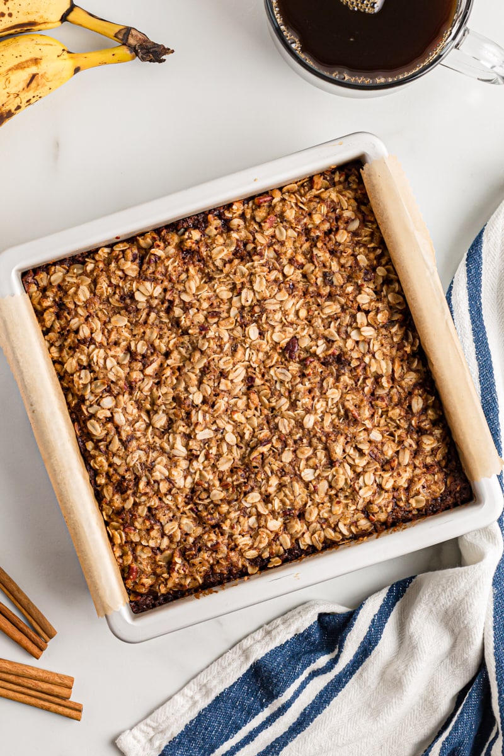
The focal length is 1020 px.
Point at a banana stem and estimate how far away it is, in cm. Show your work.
Location: (120, 34)
Edges: (69, 11), (169, 54)
Size in pixels = √((169 - 69)² + (54 - 11)²) = 109 px
Physical size ≈ 6.0 cm
Depth = focal length · physical size / size in pixels = 1020 · 6.0 / 109 = 56.1 cm
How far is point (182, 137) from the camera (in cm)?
59.2
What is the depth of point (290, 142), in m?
0.598
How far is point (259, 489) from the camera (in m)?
0.534
